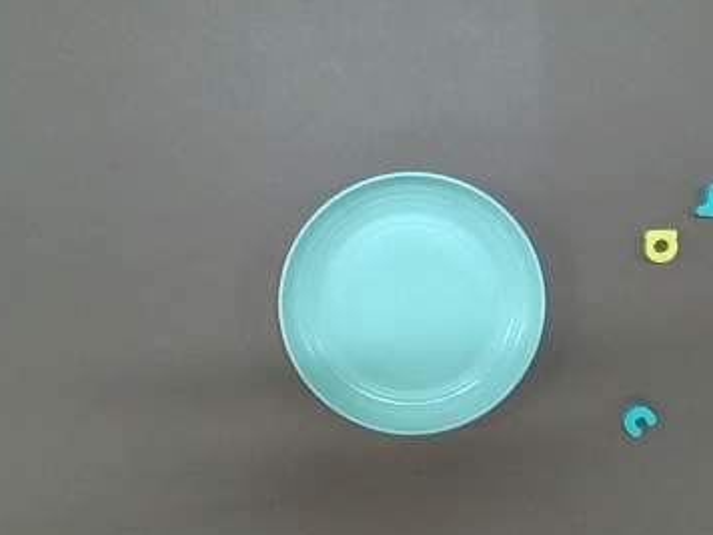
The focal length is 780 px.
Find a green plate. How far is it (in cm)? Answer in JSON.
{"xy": [409, 287], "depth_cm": 59.4}
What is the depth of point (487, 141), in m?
0.58
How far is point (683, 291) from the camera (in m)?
0.60
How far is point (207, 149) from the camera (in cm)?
57.9
